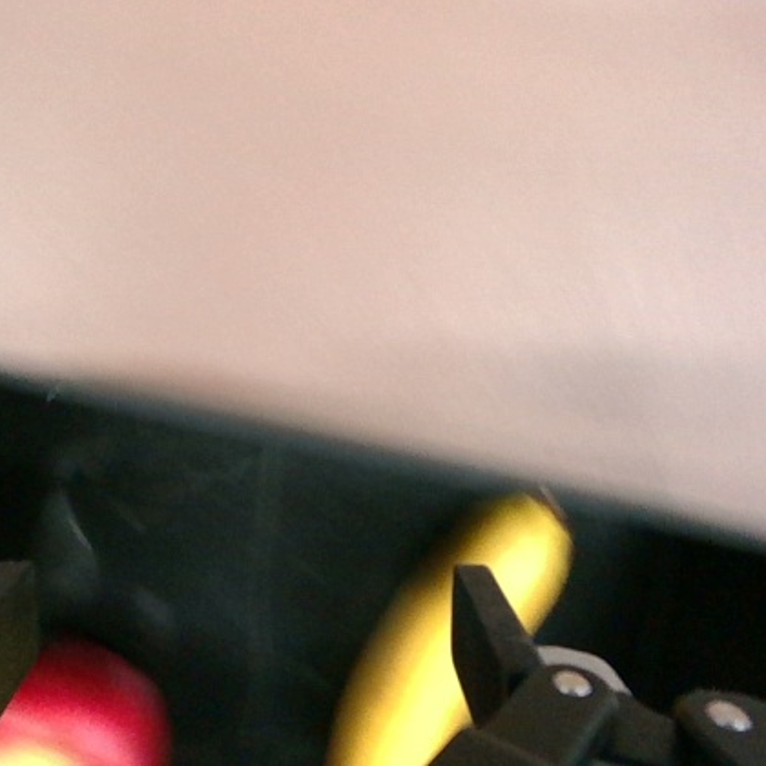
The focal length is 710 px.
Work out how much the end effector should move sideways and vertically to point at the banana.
Pointing the fingers straight at the banana calls for a shift of 0.054 meters to the right and 0.089 meters down.

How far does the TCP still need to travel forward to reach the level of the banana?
The remaining forward travel before the fingers are even with the banana is 0.099 meters.

